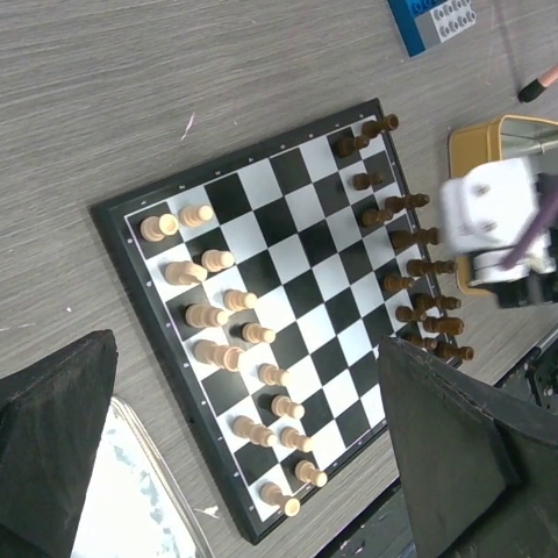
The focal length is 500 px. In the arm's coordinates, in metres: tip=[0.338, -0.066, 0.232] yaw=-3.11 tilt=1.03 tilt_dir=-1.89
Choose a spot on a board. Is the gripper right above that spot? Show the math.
Board: pixel (316, 260)
Where the gripper would land: (84, 325)
Error right in the picture ≈ 0.184 m
Error up in the picture ≈ 0.052 m
Picture right, in the arm's axes = (cos(yaw), sin(yaw)) = (cos(-3.11), sin(-3.11)) = (-1.000, -0.032)
Picture up, in the arm's axes = (-sin(yaw), cos(yaw)) = (0.032, -1.000)
Move = error right × picture right + error up × picture up = 0.184 × (-1.000, -0.032) + 0.052 × (0.032, -1.000) = (-0.182, -0.058) m
New position = tip + move = (0.338, -0.066) + (-0.182, -0.058) = (0.156, -0.124) m
Length of the move = √((-0.182)² + (-0.058)²) = 0.191 m
Lined up (within 0.02 m)? 0.191 ≥ 0.02, so no
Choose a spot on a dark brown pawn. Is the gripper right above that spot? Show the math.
Dark brown pawn: pixel (347, 144)
Where the gripper would land: (84, 325)
Error right in the picture ≈ 0.208 m
Error up in the picture ≈ 0.153 m
Picture right, in the arm's axes = (cos(yaw), sin(yaw)) = (cos(-3.11), sin(-3.11)) = (-1.000, -0.032)
Picture up, in the arm's axes = (-sin(yaw), cos(yaw)) = (0.032, -1.000)
Move = error right × picture right + error up × picture up = 0.208 × (-1.000, -0.032) + 0.153 × (0.032, -1.000) = (-0.203, -0.160) m
New position = tip + move = (0.338, -0.066) + (-0.203, -0.160) = (0.135, -0.226) m
Length of the move = √((-0.203)² + (-0.160)²) = 0.258 m
Lined up (within 0.02 m)? 0.258 ≥ 0.02, so no
